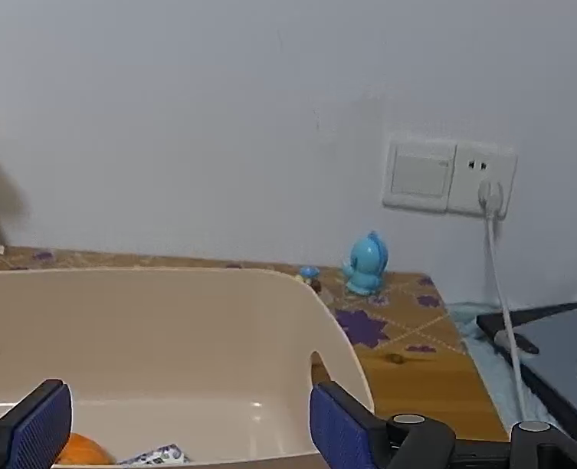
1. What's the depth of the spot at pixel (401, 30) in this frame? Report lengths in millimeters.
The depth is 642 millimeters.
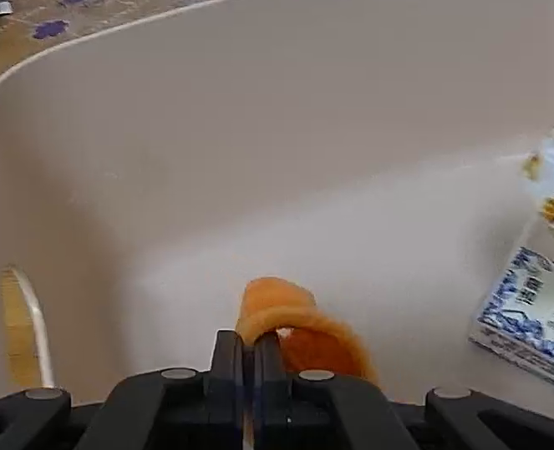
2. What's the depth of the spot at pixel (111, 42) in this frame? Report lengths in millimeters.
The depth is 208 millimeters.
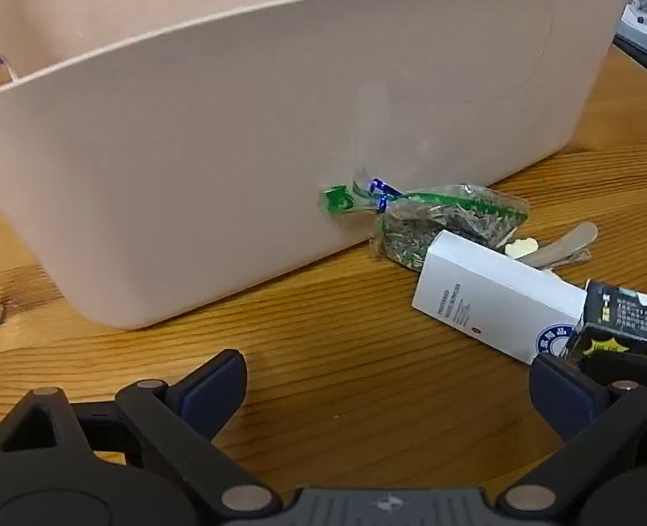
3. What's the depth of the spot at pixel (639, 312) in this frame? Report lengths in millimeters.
The depth is 148 millimeters.
